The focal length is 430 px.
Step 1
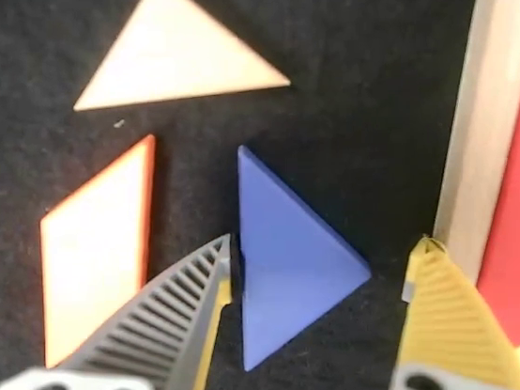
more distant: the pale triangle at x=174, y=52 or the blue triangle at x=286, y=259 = the blue triangle
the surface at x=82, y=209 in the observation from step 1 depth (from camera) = 4.0 inches
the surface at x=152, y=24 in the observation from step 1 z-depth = 3.4 inches
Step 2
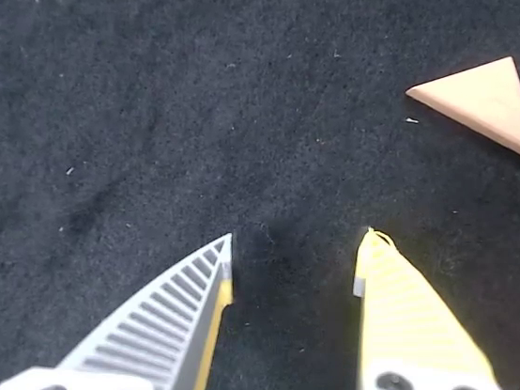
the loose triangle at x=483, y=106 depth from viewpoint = 5.4 inches
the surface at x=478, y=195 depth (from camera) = 5.7 inches
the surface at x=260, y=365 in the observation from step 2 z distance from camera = 5.6 inches
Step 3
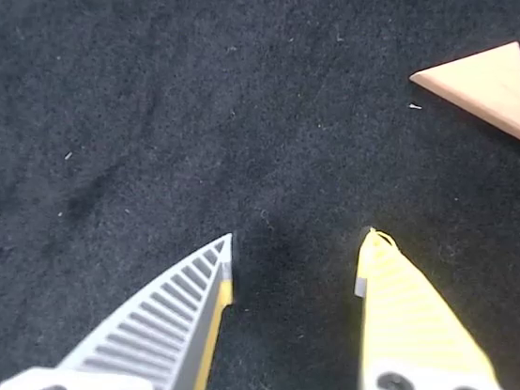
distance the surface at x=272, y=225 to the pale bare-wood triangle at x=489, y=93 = 3.2 inches
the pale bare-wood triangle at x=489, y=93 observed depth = 5.4 inches
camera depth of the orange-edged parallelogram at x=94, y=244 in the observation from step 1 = 4.1 inches
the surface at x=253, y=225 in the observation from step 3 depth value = 5.6 inches
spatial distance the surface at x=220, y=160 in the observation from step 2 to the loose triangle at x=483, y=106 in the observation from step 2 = 3.4 inches
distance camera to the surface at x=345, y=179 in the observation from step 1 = 4.3 inches
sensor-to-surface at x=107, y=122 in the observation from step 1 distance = 4.1 inches
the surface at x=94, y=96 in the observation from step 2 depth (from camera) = 5.5 inches
